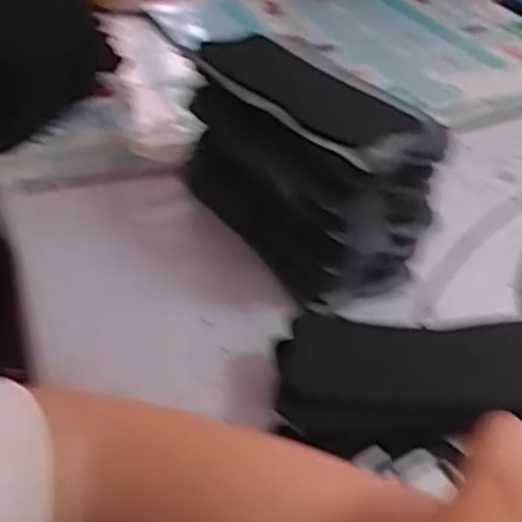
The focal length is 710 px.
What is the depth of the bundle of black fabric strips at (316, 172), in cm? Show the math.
Edges: (191, 105), (430, 224)
True span ≈ 21.7 cm
Span in the image = √((430 - 191)² + (224 - 105)²) = 267 px
Distance from the camera = focal length · true span / span in the image = 710 · 21.7 / 267 = 57.7 cm
